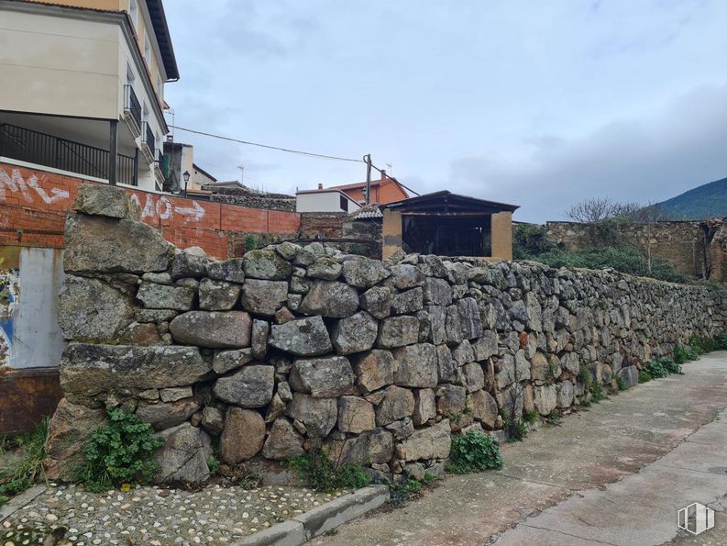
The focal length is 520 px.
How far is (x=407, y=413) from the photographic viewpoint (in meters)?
5.09

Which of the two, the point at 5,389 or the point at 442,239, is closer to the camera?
the point at 5,389

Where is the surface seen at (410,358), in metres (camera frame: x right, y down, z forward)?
(0.47, 0.85, 5.18)

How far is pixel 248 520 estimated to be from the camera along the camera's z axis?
147 inches

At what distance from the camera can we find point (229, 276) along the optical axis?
14.5 ft

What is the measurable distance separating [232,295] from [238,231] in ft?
34.9

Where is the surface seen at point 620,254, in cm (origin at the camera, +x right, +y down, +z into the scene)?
(989, -71, 2003)

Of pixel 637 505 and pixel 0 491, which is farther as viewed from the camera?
pixel 637 505

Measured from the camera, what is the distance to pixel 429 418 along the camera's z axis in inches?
210

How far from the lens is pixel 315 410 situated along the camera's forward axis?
4531mm

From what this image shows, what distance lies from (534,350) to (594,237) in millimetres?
16980

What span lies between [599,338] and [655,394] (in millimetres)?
1571

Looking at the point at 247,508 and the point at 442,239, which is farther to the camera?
the point at 442,239

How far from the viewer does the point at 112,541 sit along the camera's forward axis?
327 cm

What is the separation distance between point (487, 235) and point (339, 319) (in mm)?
12461

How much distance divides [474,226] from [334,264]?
12.5m

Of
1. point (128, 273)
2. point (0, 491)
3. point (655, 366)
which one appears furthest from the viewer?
point (655, 366)

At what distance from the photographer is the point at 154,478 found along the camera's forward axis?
400 centimetres

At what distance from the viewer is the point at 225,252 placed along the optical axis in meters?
12.9

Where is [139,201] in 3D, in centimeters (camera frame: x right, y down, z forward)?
(-471, -150, 1095)

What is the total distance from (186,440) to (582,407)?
261 inches

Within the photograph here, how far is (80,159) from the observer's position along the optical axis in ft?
51.9

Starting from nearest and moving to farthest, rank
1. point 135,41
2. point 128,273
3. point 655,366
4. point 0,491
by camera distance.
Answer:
point 0,491
point 128,273
point 655,366
point 135,41
